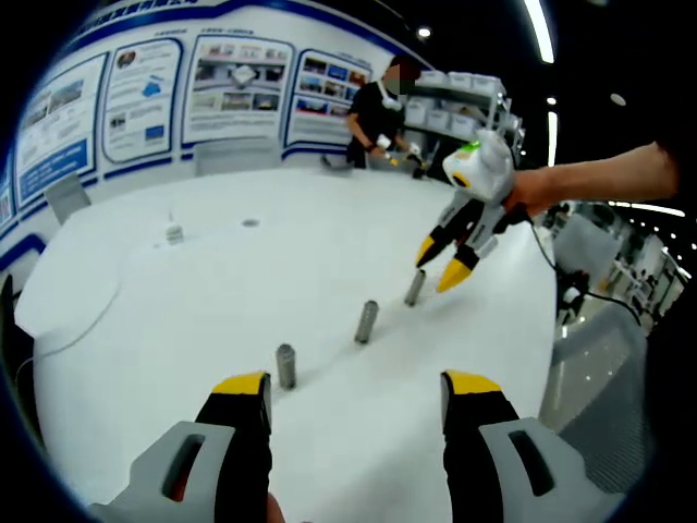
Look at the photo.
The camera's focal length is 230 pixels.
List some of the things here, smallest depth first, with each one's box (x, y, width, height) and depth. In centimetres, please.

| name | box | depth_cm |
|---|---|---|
| metal cylinder | [276, 344, 20, 46] | 15.8 |
| metal cylinder | [355, 300, 24, 44] | 22.6 |
| metal cylinder | [404, 269, 22, 38] | 31.1 |
| gray mesh chair | [194, 137, 87, 40] | 81.5 |
| blue white poster | [285, 50, 86, 96] | 187.8 |
| white storage bin | [416, 71, 33, 15] | 190.6 |
| white storage bin | [451, 114, 30, 27] | 192.8 |
| white storage bin | [427, 109, 24, 22] | 214.1 |
| white storage bin | [405, 99, 23, 26] | 222.6 |

